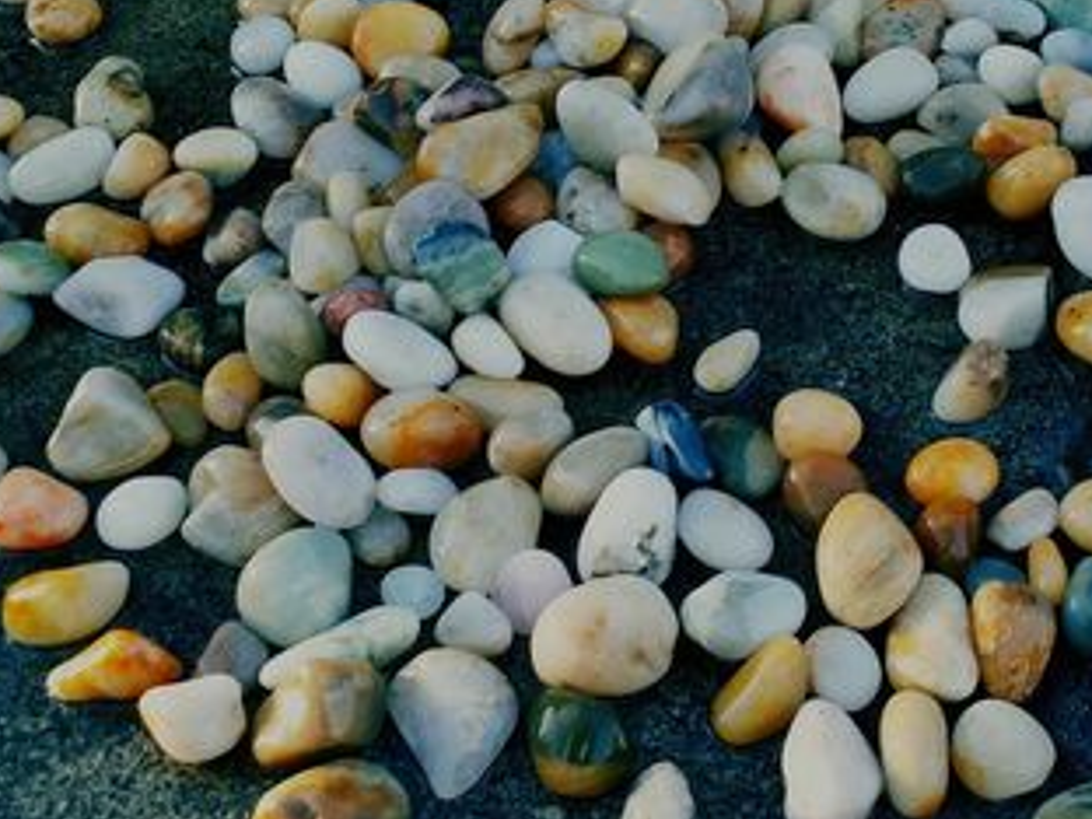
- Would the flat oval stone at <453, 715> go between two walls 60 millimetres apart?
= yes
- camera to the flat oval stone at <453, 715> distance pls
Use millimetres. Leave out the unit.
= 679
